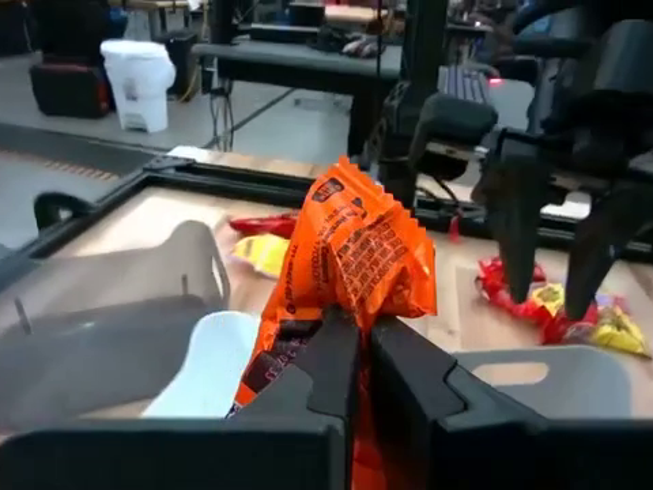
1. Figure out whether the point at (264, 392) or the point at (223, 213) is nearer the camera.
the point at (264, 392)
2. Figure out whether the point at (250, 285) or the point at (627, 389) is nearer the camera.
the point at (627, 389)
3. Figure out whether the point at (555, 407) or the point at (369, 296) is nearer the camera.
the point at (369, 296)
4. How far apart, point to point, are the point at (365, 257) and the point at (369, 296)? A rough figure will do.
0.01 m
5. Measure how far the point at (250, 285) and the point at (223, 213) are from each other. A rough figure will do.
0.17 m
